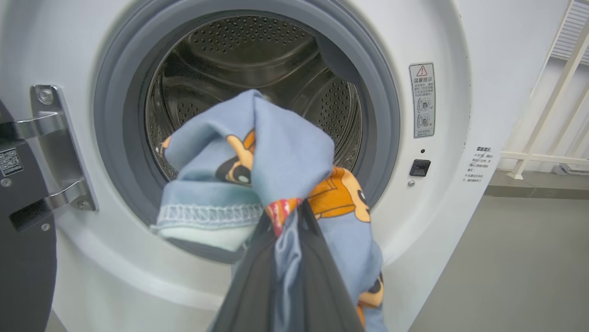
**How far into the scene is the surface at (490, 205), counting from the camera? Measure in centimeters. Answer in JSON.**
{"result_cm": 110.7}

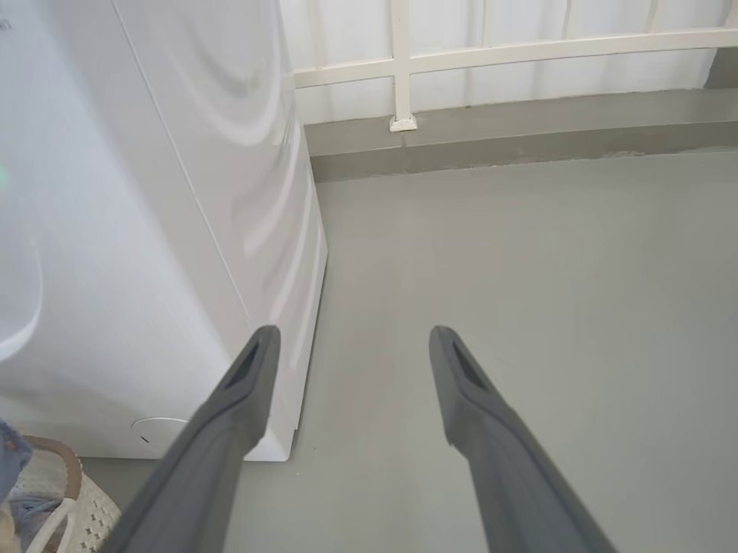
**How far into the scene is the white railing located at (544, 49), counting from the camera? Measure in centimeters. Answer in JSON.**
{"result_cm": 83.9}

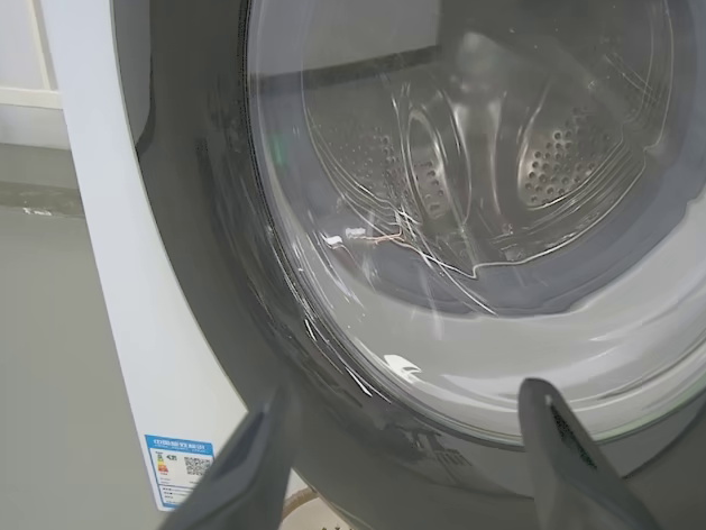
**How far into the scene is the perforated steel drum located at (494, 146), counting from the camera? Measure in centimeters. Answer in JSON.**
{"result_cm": 41.4}

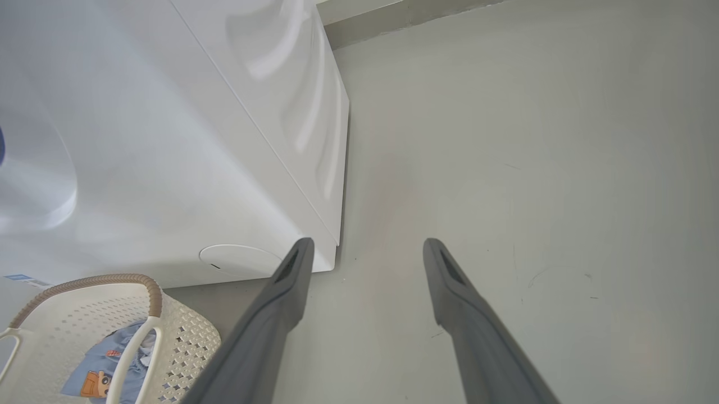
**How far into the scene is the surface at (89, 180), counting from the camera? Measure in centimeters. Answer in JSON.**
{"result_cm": 22.8}

